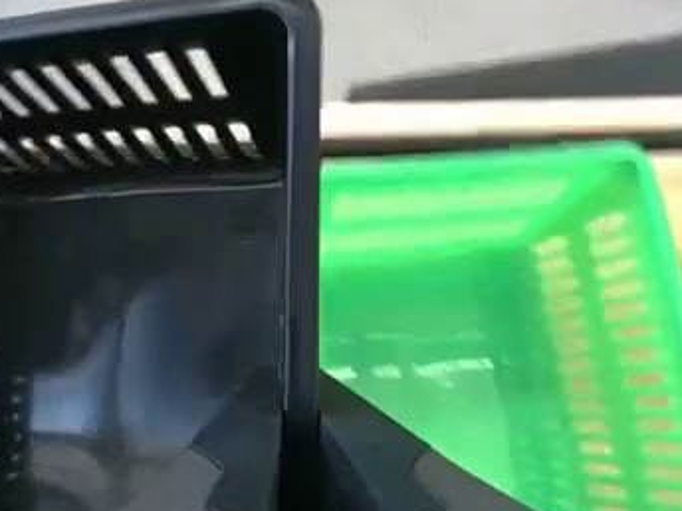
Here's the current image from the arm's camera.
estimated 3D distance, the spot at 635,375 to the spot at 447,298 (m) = 0.063
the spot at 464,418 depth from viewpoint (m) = 0.235
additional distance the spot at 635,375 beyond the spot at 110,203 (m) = 0.057
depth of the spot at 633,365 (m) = 0.211
